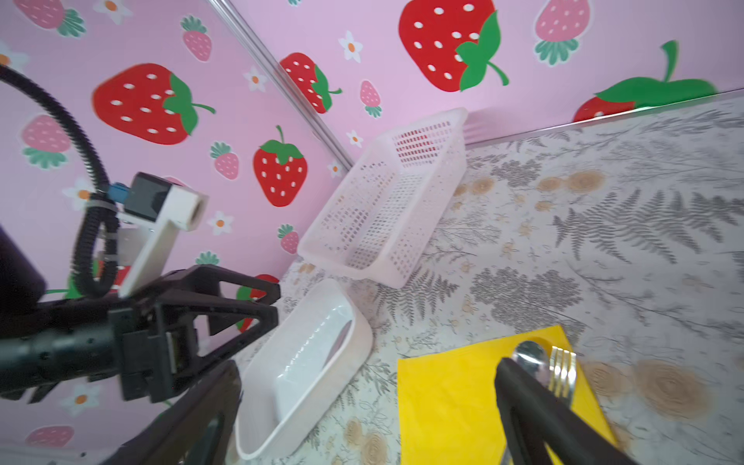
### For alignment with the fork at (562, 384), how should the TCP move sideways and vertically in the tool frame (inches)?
7.2 in to the right, 5.8 in down

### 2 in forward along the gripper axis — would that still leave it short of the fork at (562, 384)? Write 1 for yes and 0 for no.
1

